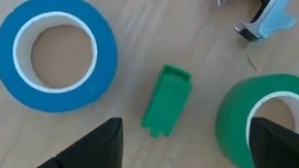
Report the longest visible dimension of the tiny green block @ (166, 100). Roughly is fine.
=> 41 millimetres
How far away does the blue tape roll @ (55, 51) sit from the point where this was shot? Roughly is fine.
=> 185 millimetres
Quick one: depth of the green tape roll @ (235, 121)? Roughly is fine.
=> 170 millimetres
